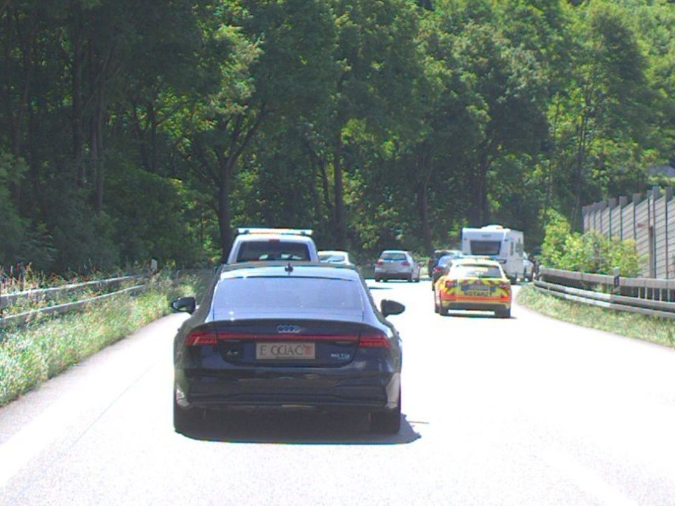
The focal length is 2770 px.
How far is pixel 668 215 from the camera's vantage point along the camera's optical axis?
74803 mm

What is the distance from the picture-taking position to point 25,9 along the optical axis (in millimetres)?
73850

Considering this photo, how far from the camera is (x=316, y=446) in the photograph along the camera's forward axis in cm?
2158

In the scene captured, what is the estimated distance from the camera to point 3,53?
73.4m

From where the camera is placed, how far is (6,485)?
1779cm

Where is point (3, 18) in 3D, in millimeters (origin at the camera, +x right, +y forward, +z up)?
(-8821, 73039, 6149)

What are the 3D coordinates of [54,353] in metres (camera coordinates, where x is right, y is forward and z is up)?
(-2.96, 28.92, -1.05)

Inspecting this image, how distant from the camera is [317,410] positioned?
839 inches

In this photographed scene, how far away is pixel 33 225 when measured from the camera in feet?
230

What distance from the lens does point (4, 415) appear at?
24.3 m

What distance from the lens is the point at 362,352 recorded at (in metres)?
21.4

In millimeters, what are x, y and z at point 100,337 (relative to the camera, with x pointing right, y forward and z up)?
(-3051, 35566, -1079)
